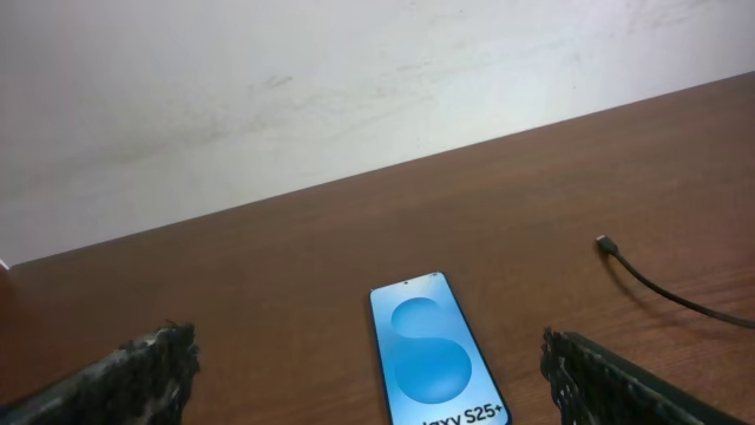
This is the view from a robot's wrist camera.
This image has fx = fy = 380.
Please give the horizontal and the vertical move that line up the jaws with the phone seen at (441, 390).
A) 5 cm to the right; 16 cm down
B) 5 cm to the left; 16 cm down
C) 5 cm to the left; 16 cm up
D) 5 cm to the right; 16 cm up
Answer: A
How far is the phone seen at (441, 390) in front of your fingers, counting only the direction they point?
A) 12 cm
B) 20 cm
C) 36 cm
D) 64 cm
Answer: A
